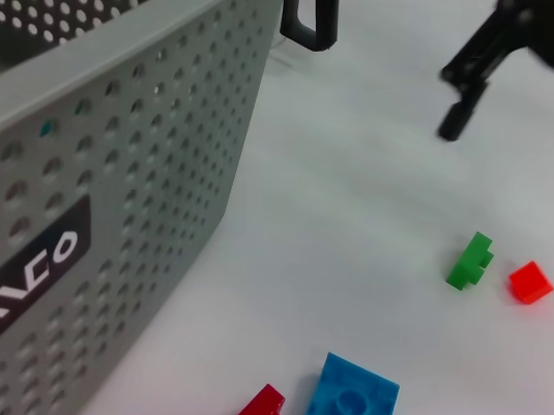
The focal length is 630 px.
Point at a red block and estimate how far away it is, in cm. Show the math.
Pixel: (529, 283)
Edge pixels: (514, 293), (542, 275)
Size in pixels = √((542 - 514)² + (293 - 275)²) = 33 px
Real size ≈ 1.7 cm
Distance = focal length · real size / size in pixels = 630 · 1.7 / 33 = 32.5 cm
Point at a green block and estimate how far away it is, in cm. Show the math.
Pixel: (476, 257)
Edge pixels: (460, 255), (484, 270)
Size in pixels = √((484 - 460)² + (270 - 255)²) = 28 px
Real size ≈ 1.4 cm
Distance = focal length · real size / size in pixels = 630 · 1.4 / 28 = 31.5 cm
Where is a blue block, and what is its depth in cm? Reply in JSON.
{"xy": [350, 393], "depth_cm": 25.1}
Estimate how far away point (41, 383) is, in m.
0.175
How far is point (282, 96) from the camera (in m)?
0.419
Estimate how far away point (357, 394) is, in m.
0.252
